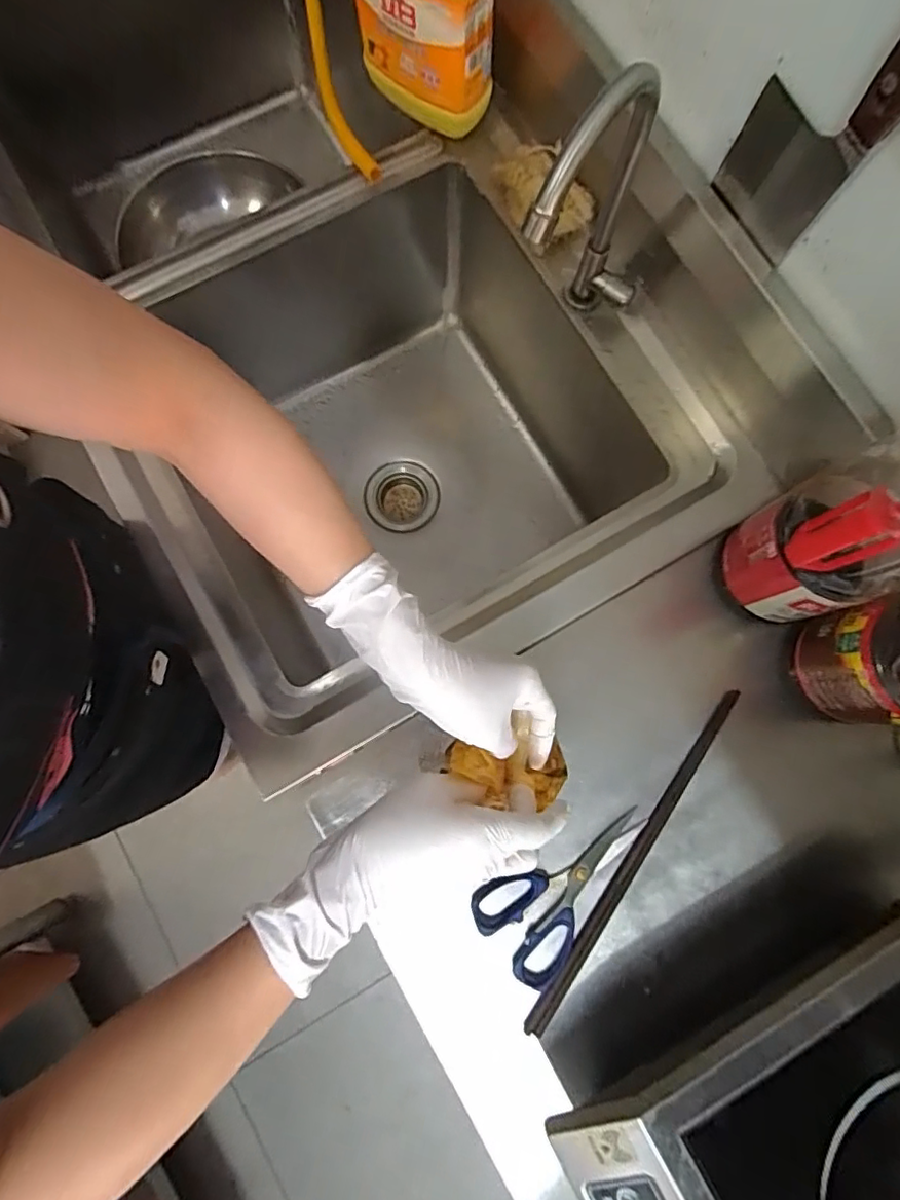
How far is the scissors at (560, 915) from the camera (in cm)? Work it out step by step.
Edge pixels: (633, 807), (527, 988)
Physical size across the view ~ 20.0 cm
Size in pixels = sqrt((633 - 527)**2 + (988 - 807)**2) = 210 px
Focal length ~ 580 px
Depth = focal length * physical size / size in pixels = 580 * 20.0 / 210 = 55.2 cm
